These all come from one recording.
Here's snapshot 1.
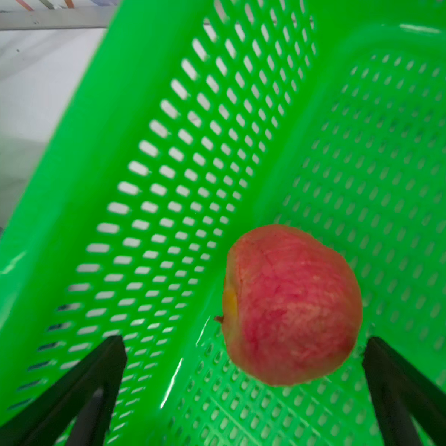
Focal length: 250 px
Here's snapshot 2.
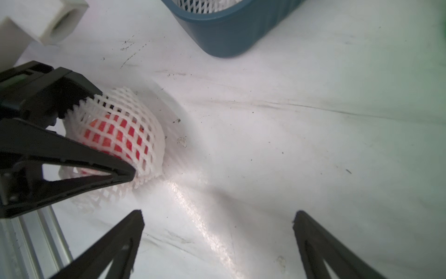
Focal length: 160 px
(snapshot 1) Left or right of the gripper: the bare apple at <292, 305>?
To center on the bare apple at <292, 305>, the arm must translate right.
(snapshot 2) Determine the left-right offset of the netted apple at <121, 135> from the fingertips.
Relative to the jaws, the side-to-side position of the netted apple at <121, 135> is 80mm to the left.
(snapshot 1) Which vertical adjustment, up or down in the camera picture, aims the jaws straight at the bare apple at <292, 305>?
In my own camera frame, to point at the bare apple at <292, 305> I have to go up.
